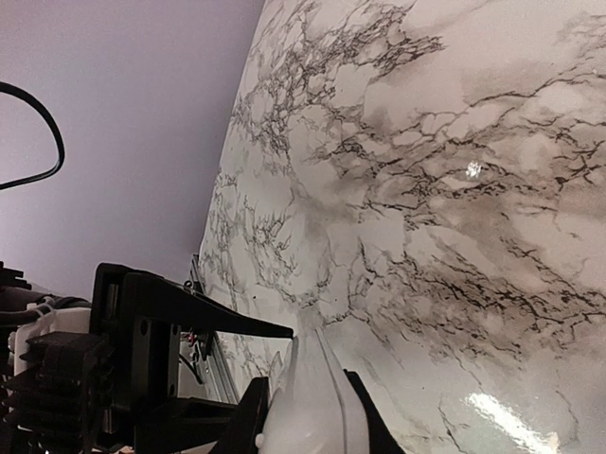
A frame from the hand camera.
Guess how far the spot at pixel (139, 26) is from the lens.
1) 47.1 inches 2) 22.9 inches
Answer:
2
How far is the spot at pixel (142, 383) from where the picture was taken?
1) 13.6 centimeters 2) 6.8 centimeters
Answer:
1
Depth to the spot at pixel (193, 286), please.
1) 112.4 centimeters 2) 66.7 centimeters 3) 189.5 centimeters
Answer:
2
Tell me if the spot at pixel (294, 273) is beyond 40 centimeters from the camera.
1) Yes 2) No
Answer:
2
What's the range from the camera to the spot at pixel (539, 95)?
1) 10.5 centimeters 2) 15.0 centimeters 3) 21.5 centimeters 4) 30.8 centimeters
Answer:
1
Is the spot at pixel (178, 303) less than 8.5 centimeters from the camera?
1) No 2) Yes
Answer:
1
